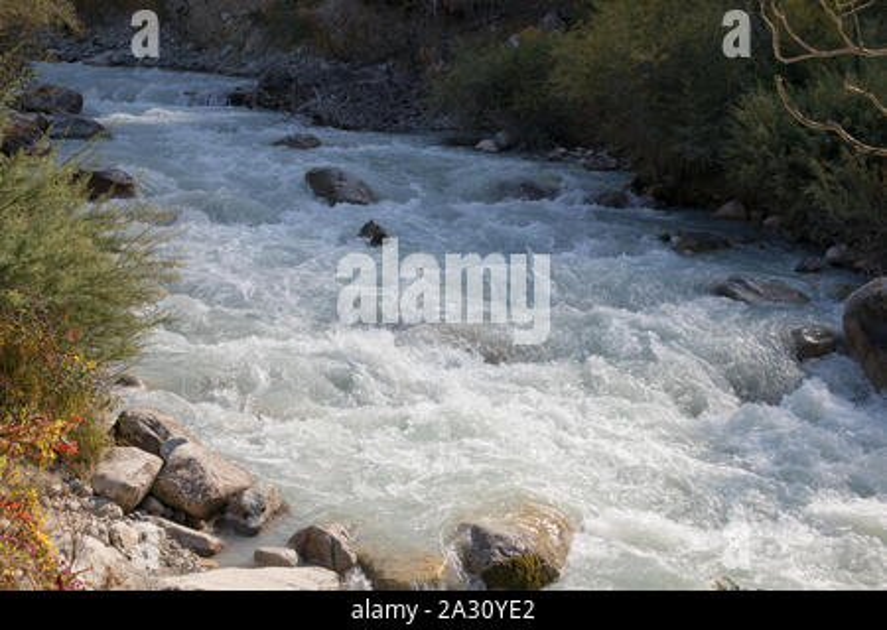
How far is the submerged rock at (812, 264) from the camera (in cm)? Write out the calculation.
Opposite edges: (794, 266), (826, 264)
Real span ≈ 37.3 cm
Span in the image = √((826 - 794)² + (266 - 264)²) = 32 px
Focal length ≈ 830 px
Depth = focal length × real span / span in the image = 830 × 37.3 / 32 = 967.5 cm
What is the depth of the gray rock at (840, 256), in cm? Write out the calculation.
Opposite edges: (824, 255), (853, 255)
Real span ≈ 35.0 cm
Span in the image = 853 - 824 = 29 px
Depth = focal length × real span / span in the image = 830 × 35.0 / 29 = 1001.7 cm
